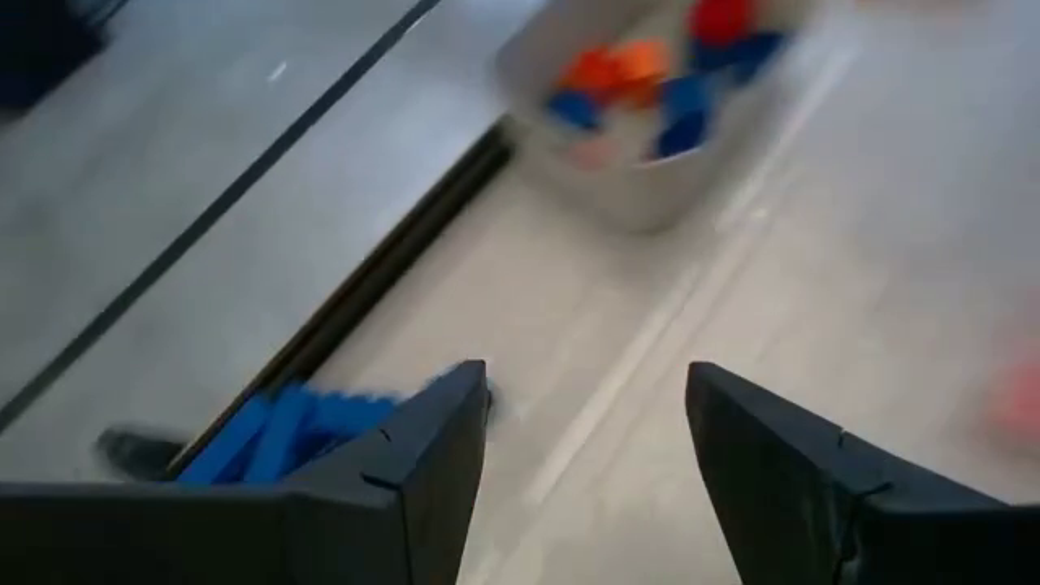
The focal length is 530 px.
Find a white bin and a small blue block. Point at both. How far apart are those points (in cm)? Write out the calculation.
White bin: pixel (641, 194), depth: about 29.5 cm
Small blue block: pixel (572, 106), depth: about 36.8 cm
Gap across the image: about 8.2 cm
Depth gap = 36.8 - 29.5 = 7.3 cm
Distance = sqrt(gap across the image^2 + depth gap^2) = sqrt(8.2^2 + 7.3^2) = 11.0 cm
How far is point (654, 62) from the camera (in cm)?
35.9
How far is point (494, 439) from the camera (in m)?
0.307
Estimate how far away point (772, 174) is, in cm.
34.5
